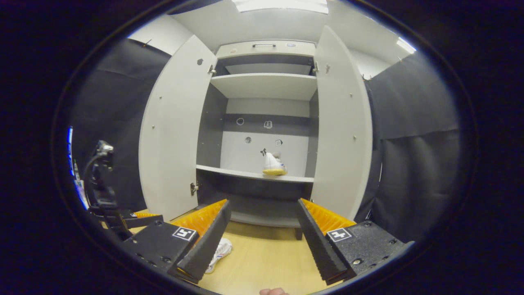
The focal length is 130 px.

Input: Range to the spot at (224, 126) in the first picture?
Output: 74.4 centimetres, roughly.
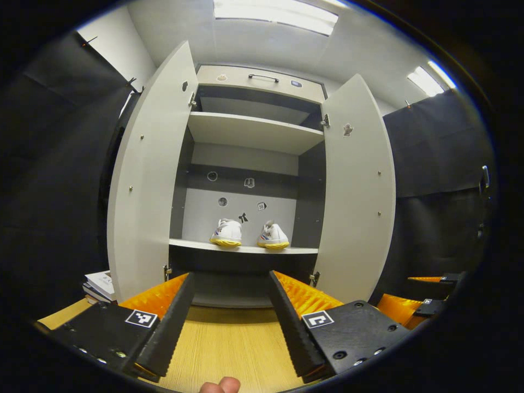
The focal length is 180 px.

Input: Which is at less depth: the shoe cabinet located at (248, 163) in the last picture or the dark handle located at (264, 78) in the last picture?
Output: The dark handle sits closer.
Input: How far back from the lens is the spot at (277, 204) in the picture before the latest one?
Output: The spot at (277, 204) in the picture before the latest one sits about 59.8 centimetres away.
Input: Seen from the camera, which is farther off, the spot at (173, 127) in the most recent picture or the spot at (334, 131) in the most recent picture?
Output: The farther one is the spot at (334, 131) in the most recent picture.
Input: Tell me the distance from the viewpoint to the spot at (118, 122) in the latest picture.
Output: 69.4 centimetres from the camera.
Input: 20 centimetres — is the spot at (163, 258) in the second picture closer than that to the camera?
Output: no
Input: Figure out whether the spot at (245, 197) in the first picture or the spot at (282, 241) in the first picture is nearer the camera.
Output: That would be the spot at (282, 241) in the first picture.
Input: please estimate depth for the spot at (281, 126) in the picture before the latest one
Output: It's 70.3 centimetres away.
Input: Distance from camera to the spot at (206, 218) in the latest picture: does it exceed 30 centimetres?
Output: yes
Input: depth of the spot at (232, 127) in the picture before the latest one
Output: 73.9 centimetres, roughly.
